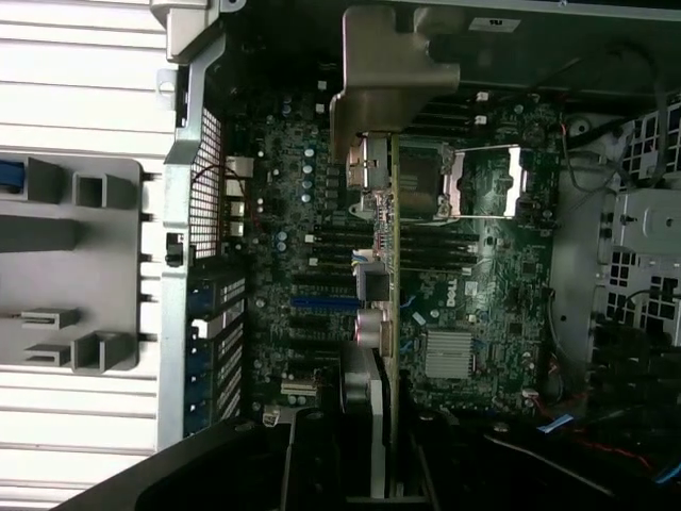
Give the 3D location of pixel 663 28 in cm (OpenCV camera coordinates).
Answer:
(20.1, -14.4, 25.8)

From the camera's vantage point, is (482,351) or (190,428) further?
(482,351)

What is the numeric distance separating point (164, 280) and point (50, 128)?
11.00 inches

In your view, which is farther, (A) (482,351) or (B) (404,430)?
(A) (482,351)

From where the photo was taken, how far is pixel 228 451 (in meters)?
0.091

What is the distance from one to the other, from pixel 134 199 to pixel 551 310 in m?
0.405

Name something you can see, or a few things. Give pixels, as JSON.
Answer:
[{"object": "gpu", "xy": [391, 267]}]

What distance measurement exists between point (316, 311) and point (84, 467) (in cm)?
29.3

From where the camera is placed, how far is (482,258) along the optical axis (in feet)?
1.292

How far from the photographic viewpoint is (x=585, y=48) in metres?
0.294

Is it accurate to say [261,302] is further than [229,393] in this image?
Yes

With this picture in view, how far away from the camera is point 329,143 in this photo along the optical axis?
385 mm

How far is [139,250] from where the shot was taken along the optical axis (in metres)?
0.412

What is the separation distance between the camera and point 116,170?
402 millimetres

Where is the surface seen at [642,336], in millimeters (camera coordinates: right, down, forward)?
(236, 59, 323)

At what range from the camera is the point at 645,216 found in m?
0.314

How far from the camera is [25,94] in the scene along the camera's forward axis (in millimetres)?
403

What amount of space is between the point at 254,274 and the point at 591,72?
0.333m
